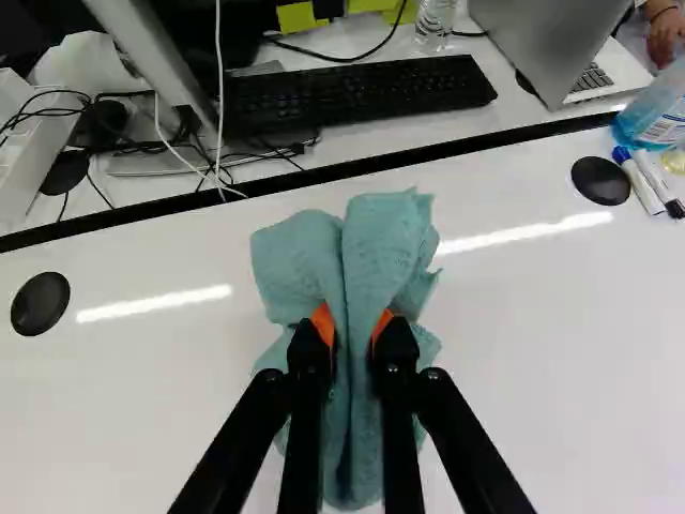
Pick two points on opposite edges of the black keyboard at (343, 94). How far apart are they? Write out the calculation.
Real size ~ 42.9 cm
Endpoints: (226, 107), (487, 80)
Size in the image = sqrt((487 - 226)**2 + (107 - 80)**2) = 262 px
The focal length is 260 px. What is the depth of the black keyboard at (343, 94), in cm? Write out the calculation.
Depth = focal length * real size / size in the image = 260 * 42.9 / 262 = 42.6 cm
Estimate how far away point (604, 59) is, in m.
0.448
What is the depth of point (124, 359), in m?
0.300
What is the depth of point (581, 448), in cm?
26.9
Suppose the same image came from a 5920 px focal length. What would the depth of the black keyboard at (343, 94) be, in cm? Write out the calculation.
Depth = focal length * real size / size in the image = 5920 * 42.9 / 262 = 969.3 cm
